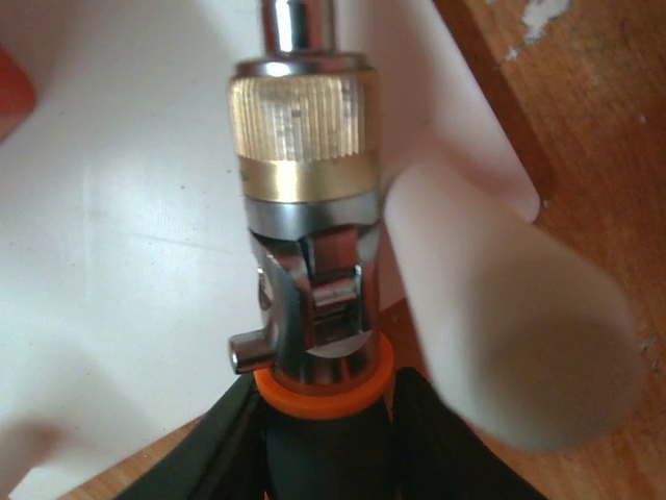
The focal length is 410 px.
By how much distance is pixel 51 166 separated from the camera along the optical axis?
0.268ft

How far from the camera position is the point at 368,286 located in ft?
0.21

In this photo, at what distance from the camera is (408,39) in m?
0.07

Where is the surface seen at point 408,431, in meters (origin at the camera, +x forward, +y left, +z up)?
(0.075, -0.015, -0.034)

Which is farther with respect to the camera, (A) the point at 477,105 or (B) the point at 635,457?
(B) the point at 635,457

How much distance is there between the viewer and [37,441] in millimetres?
105

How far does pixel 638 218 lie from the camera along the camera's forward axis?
95 millimetres

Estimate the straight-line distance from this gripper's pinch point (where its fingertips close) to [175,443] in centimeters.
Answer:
6.3

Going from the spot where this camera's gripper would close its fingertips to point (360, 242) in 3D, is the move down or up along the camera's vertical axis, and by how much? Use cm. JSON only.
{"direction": "up", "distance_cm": 3.4}

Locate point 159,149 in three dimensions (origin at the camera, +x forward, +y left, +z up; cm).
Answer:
(7.9, 3.3, 1.9)

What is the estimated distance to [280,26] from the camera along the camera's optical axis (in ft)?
0.17

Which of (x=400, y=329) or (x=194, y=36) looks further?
(x=400, y=329)

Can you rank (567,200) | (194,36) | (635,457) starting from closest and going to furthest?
(194,36), (567,200), (635,457)

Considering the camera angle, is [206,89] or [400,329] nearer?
[206,89]

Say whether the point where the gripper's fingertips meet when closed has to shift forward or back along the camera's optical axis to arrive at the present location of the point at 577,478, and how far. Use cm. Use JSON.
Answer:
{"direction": "forward", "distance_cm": 2.7}

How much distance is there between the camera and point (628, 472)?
0.12 meters

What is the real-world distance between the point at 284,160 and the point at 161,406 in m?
0.08

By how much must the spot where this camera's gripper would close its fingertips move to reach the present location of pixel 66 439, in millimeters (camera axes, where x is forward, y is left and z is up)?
(11, 71, -18)

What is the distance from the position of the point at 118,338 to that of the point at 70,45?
62mm

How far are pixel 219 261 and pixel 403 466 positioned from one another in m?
0.06

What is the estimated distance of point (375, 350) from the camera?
0.07 metres

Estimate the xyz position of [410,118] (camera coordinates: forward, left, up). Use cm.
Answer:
(7.6, -1.5, 2.4)

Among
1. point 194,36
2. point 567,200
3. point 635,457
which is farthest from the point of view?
point 635,457

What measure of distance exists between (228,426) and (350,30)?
2.77 inches

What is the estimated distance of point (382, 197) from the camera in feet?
0.20

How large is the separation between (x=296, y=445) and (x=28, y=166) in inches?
3.02
